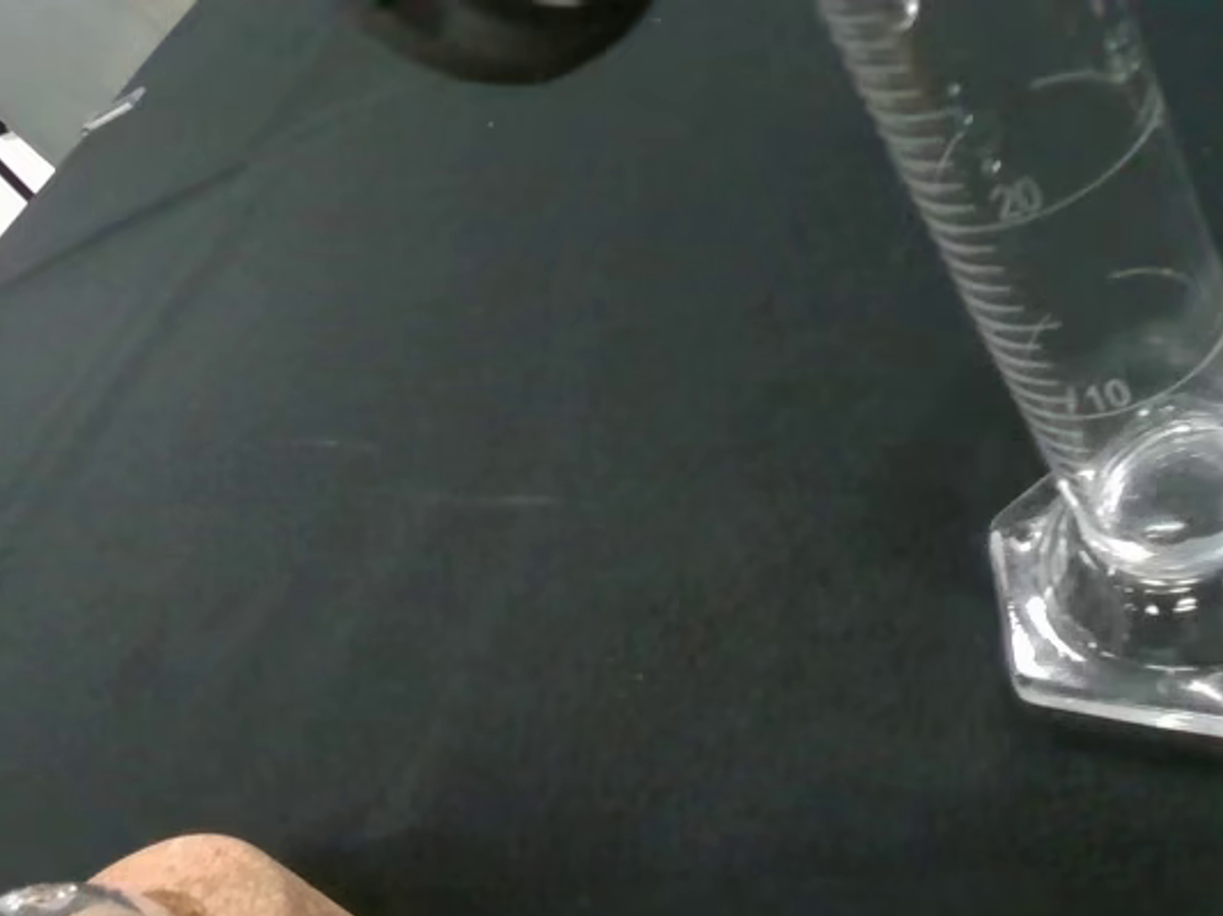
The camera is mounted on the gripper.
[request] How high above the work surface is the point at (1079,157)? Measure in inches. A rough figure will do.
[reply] 3 inches
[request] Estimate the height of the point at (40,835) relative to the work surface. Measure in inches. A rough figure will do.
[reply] 0 inches
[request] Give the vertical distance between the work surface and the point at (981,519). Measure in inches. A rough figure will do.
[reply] 0 inches
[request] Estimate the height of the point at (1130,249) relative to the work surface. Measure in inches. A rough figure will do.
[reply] 2 inches
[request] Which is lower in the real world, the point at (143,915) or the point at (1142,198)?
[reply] The point at (143,915)
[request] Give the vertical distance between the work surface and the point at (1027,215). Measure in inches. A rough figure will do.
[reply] 3 inches
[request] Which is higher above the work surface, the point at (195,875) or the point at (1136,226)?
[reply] The point at (1136,226)
